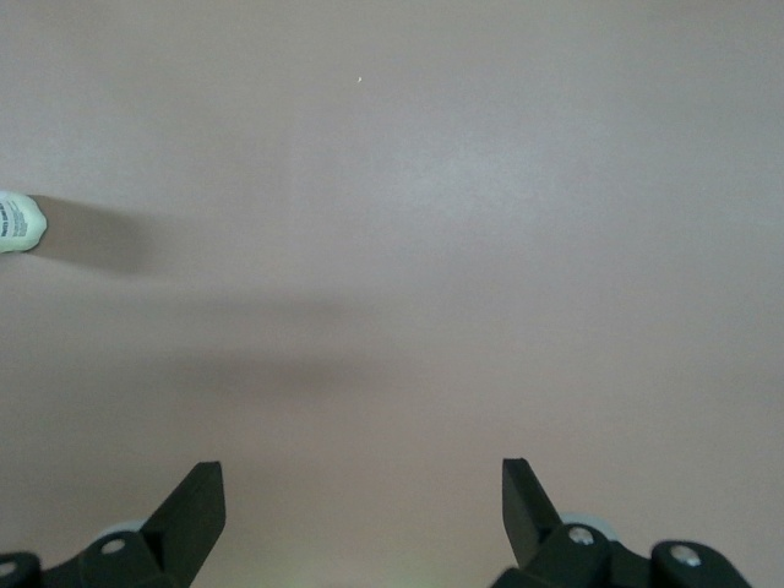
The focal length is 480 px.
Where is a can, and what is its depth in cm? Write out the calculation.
Location: (18, 223)
Edge pixels: (23, 194), (23, 251)
Size in the image = 251 - 194 = 57 px
Physical size ≈ 6.8 cm
Depth = focal length · physical size / size in the image = 480 · 6.8 / 57 = 57.3 cm
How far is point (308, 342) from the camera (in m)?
0.612
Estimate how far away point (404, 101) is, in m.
0.577
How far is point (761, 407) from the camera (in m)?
0.645
